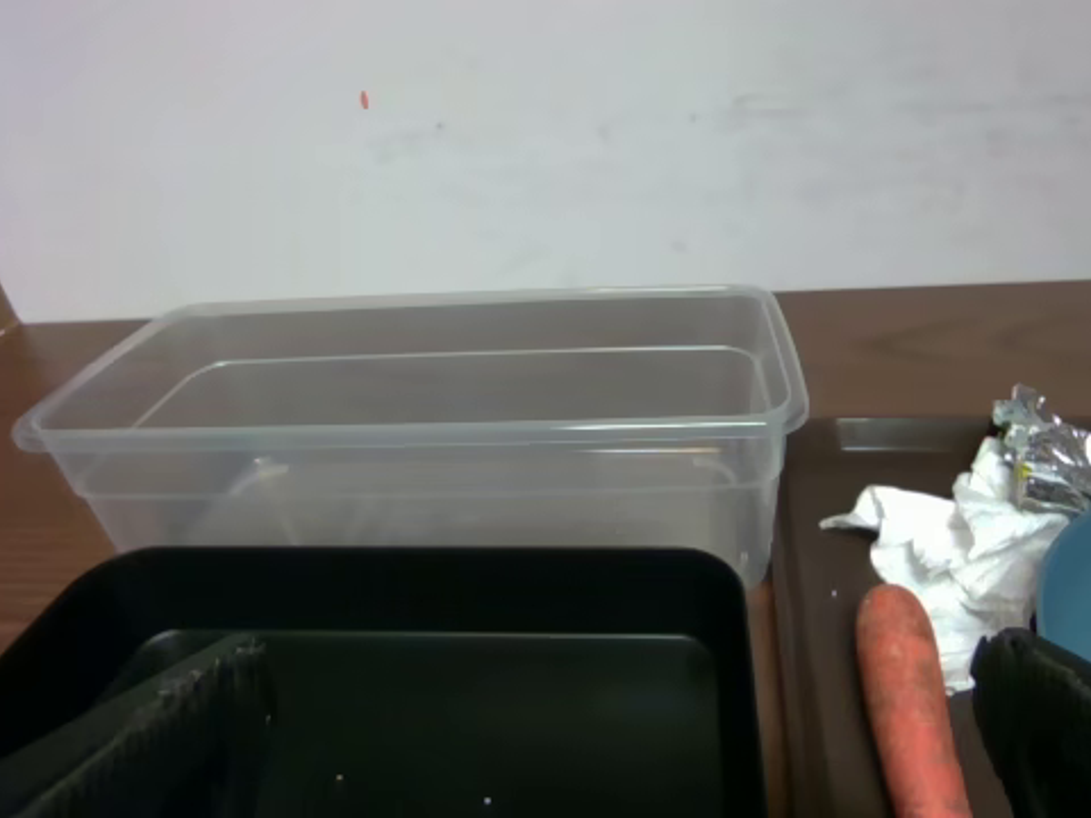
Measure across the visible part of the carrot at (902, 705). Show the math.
True size ≈ 2.6 cm
Edges: (869, 712), (944, 697)
Apparent size = sqrt((944 - 869)^2 + (712 - 697)^2) = 76 px
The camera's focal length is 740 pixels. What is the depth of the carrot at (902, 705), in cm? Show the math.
Depth = focal length * true size / apparent size = 740 * 2.6 / 76 = 25.3 cm
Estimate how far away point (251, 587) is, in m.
0.31
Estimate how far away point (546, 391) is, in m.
0.41
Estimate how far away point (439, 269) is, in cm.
61.0
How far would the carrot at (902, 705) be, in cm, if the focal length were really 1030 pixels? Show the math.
Depth = focal length * true size / apparent size = 1030 * 2.6 / 76 = 35.2 cm
